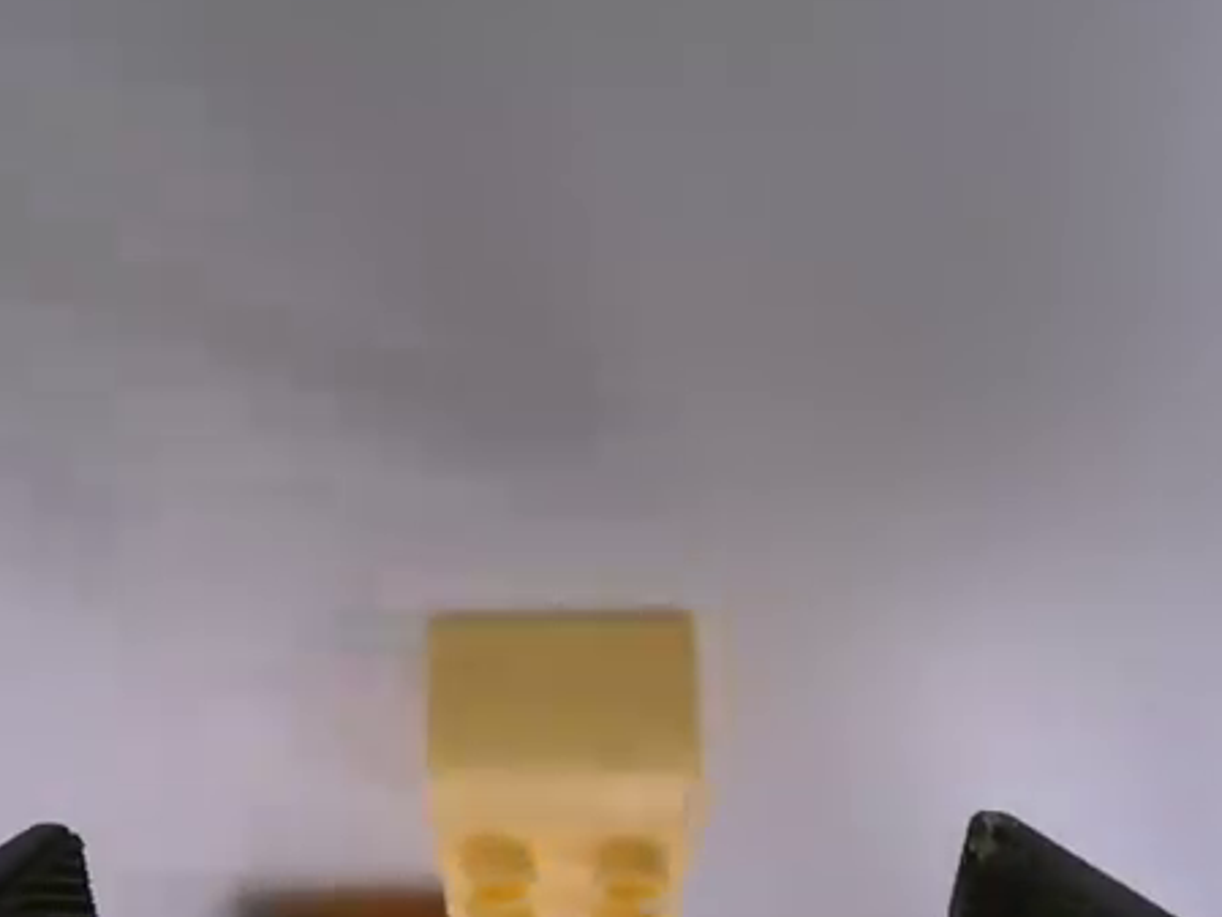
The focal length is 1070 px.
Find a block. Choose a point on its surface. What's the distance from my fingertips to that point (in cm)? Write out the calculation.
Where the fingertips would meet: at (520, 882), depth ≈ 9.5 cm
Block: at (567, 730), depth ≈ 12.0 cm
Ahead = object depth − fingertip depth = 12.0 − 9.5 = 2.5 cm
Right of the fingertips ≈ 0.6 cm
Down from the fingertips ≈ -0.8 cm
Straight-line distance = √(ahead² + right² + down²) = √(2.5² + 0.6² + (-0.8)²) = 2.7 cm
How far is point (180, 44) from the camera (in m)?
0.08
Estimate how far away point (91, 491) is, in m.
0.11
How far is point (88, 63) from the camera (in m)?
0.08
